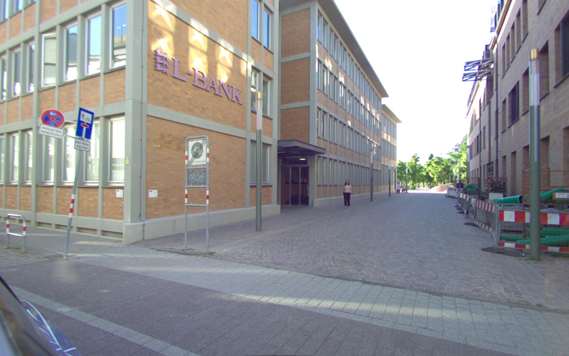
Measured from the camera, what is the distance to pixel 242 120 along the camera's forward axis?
12405 millimetres

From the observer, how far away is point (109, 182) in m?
8.56

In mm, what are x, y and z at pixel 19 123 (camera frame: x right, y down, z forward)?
(-9565, -1901, 10842)

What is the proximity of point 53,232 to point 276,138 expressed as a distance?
958 centimetres

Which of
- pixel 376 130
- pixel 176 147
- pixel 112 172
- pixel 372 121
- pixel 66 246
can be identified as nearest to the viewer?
pixel 66 246

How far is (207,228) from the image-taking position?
10106mm

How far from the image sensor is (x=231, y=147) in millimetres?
11734

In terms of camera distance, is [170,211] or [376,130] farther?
[376,130]

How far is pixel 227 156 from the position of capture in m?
11.5

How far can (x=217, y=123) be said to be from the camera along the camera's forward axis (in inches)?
432

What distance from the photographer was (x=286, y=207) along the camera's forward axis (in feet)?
66.4

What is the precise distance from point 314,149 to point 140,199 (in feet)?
35.5

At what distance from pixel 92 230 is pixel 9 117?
269 inches

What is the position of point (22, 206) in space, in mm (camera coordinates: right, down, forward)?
(-9329, 1057, 10709)

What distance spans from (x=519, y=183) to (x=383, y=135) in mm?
30903

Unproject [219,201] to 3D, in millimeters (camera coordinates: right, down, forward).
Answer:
(-2264, 913, 11110)

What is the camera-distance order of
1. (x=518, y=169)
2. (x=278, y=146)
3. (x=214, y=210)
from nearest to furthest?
(x=214, y=210), (x=278, y=146), (x=518, y=169)

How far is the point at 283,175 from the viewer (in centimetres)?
2092

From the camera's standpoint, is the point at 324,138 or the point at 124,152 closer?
the point at 124,152

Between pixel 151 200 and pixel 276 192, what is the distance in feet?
24.0

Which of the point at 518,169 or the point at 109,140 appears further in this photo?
the point at 518,169

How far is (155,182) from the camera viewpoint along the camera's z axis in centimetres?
856

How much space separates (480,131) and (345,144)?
18.0 metres
